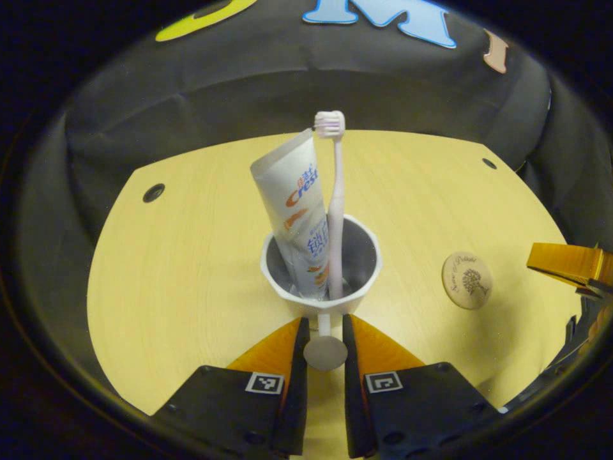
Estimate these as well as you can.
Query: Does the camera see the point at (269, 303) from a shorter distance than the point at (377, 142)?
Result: yes
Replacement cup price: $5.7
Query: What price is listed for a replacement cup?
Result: $5.7
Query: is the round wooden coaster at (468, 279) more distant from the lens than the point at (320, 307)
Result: yes
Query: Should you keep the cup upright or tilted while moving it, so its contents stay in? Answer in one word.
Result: Upright
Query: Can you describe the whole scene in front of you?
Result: A light wooden table stands in front of a dark, draped backdrop with colourful letters along the top. On it, a pale cup holds oral care items, and a round wooden disc with a dark printed design lies to the right. My gripper's black and orange fingers are at the bottom, around the cup's handle.
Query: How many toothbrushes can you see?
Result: I can see one toothbrush.
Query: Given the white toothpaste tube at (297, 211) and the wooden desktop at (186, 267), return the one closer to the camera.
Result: the white toothpaste tube
